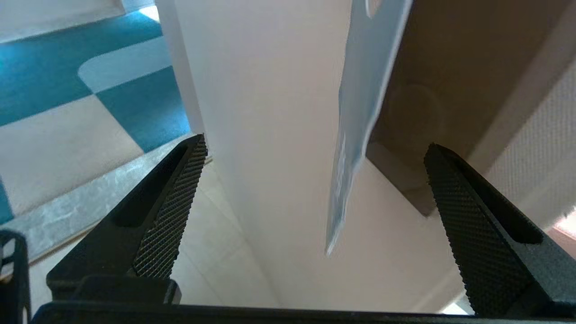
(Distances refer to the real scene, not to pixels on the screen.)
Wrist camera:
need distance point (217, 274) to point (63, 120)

Around 49.7 in

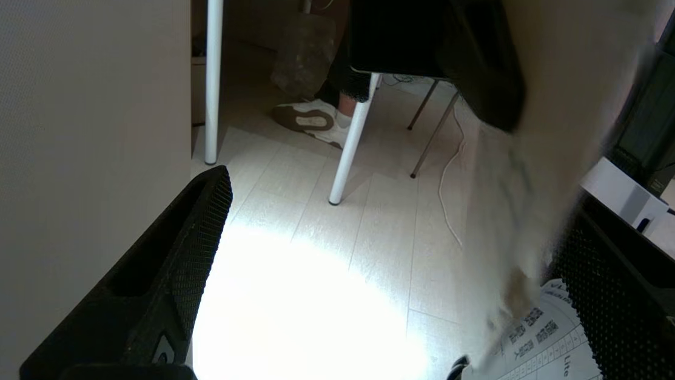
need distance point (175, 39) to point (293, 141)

Around 50.8 in

